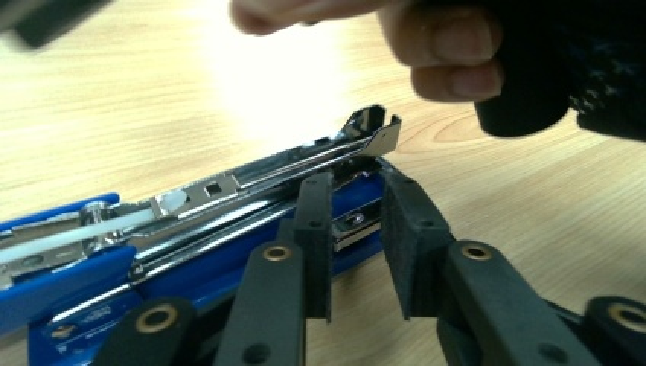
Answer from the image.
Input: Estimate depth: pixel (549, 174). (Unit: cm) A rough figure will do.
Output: Its depth is about 17 centimetres.
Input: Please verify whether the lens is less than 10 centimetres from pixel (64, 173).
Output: No.
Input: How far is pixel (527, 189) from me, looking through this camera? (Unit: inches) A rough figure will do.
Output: About 6 inches.
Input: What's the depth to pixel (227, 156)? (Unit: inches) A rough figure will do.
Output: Its depth is about 7 inches.
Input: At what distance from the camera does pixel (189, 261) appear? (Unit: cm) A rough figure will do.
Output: Its depth is about 9 centimetres.
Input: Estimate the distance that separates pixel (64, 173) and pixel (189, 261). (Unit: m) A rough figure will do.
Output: Roughly 0.11 metres in a straight line.
